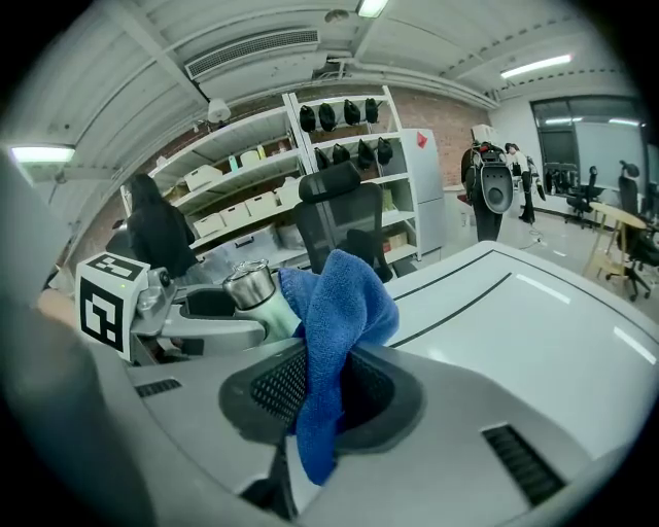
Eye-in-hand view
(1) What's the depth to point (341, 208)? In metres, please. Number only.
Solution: 0.845
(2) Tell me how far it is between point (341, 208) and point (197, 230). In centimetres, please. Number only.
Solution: 127.6
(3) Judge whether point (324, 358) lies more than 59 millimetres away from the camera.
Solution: Yes.
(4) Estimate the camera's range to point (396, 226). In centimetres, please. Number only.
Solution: 188.8
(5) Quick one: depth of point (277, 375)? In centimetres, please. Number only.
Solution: 6.4
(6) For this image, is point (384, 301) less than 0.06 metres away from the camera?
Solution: No.
